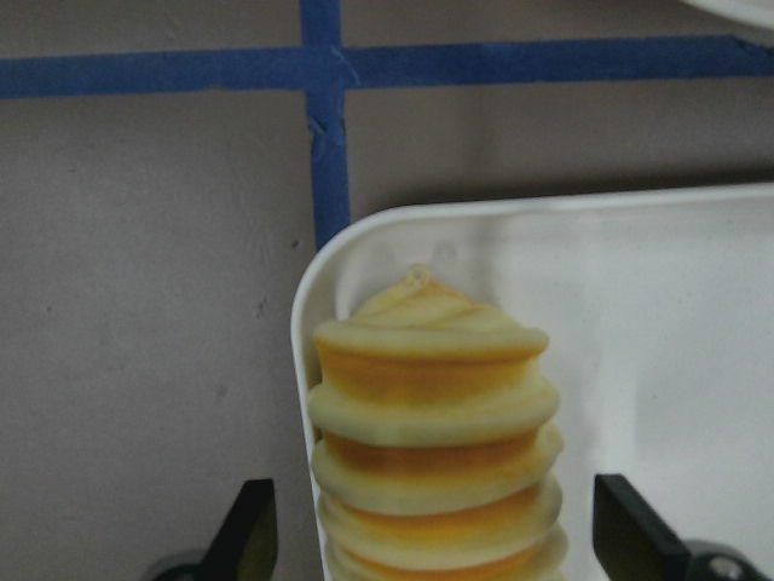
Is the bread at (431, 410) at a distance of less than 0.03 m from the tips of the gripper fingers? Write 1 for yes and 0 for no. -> 0
